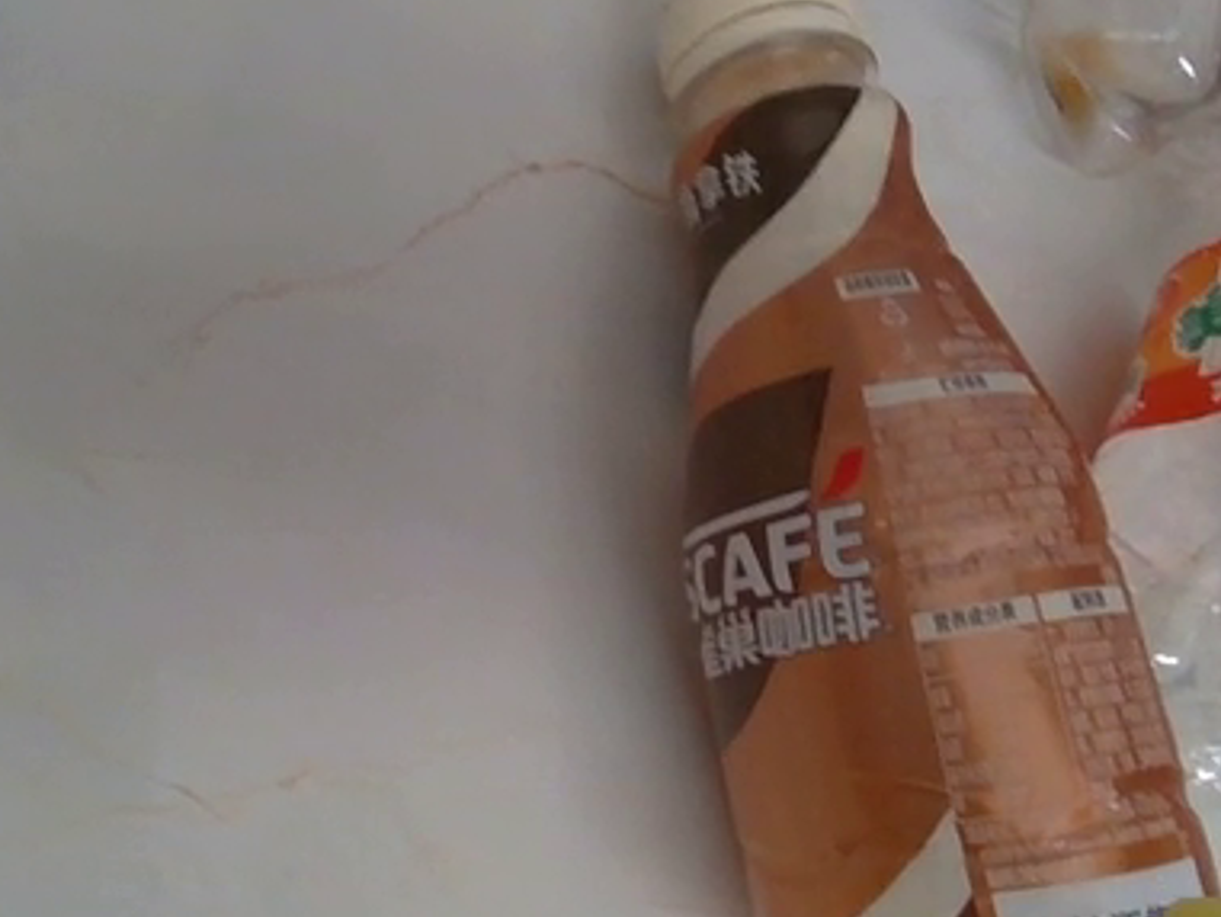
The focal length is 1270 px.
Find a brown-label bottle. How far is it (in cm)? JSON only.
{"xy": [972, 838], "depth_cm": 14.5}
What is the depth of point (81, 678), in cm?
17.0
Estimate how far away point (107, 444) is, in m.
0.176
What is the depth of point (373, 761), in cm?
18.1
